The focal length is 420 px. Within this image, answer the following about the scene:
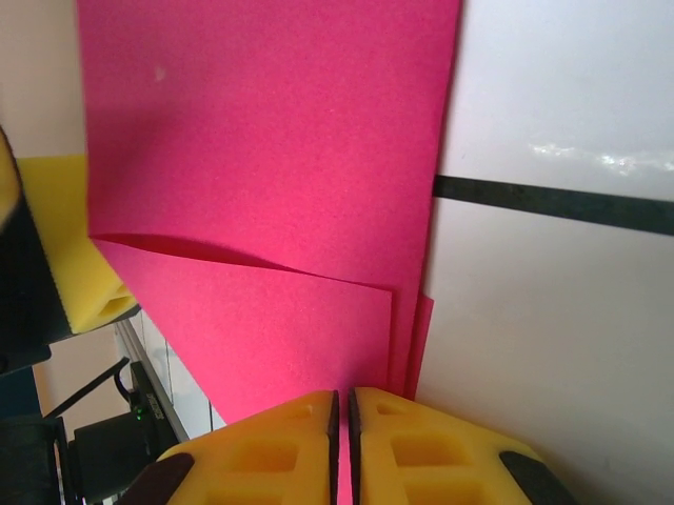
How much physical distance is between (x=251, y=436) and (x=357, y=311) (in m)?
0.036

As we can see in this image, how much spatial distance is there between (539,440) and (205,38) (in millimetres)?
121

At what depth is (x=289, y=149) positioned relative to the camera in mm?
100

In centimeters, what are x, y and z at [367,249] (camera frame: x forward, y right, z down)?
(9.1, 0.7, -0.2)

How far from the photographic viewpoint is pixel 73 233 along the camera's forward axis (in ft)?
0.412

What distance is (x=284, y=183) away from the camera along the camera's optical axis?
0.103 m

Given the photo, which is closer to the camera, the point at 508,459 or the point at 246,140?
the point at 508,459

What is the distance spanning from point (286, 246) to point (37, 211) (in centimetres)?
8.1

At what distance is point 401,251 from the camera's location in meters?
0.085

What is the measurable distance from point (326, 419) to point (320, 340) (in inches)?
1.23

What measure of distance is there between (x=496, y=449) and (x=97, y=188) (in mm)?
127

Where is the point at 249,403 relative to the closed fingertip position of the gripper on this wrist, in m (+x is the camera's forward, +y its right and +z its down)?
(0.037, -0.029, 0.011)

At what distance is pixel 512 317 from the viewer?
0.068 meters

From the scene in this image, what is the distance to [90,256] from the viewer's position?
0.127 m

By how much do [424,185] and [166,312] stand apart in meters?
0.096

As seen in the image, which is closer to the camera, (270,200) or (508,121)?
(508,121)

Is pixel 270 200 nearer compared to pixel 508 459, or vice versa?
pixel 508 459

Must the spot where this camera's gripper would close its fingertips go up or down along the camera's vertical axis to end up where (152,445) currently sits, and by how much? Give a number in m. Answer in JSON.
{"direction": "down", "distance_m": 0.126}

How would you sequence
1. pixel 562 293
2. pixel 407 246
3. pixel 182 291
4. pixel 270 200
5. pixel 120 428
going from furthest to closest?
1. pixel 120 428
2. pixel 182 291
3. pixel 270 200
4. pixel 407 246
5. pixel 562 293

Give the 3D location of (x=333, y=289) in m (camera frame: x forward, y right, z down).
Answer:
(0.098, -0.001, 0.008)

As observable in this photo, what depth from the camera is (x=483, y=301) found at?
0.236 feet

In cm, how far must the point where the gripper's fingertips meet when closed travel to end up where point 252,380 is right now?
4.3

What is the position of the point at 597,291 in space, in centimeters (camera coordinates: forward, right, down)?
(5.6, 3.6, 0.5)

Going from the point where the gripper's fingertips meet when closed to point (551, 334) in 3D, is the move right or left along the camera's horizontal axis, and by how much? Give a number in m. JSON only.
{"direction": "right", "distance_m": 0.030}

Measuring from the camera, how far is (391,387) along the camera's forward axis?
0.093 m

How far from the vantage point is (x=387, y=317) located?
0.090 metres

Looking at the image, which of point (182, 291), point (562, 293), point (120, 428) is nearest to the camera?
point (562, 293)
